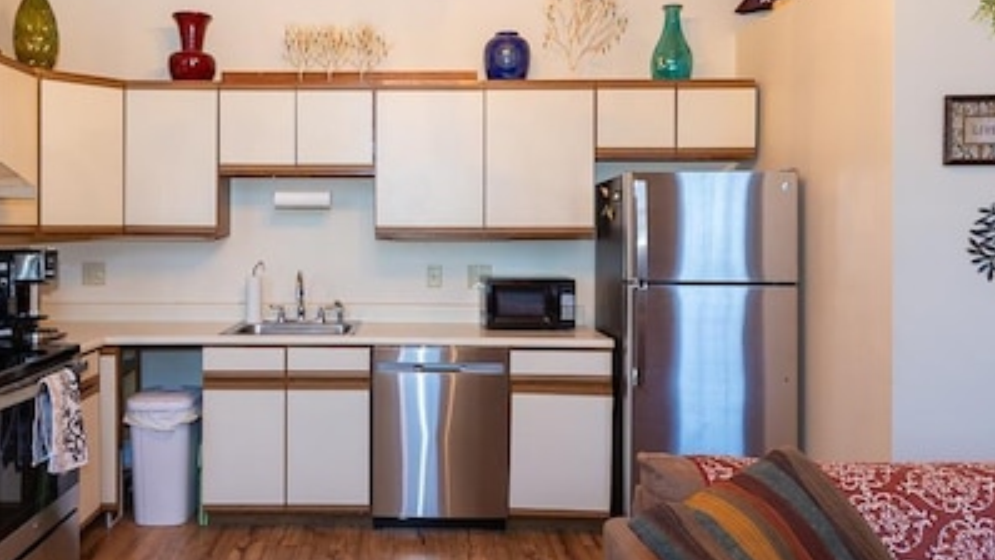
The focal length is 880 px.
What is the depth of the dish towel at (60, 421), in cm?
322.9
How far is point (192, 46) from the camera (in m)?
4.336
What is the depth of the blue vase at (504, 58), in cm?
427.0
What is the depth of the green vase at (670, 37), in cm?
425.8
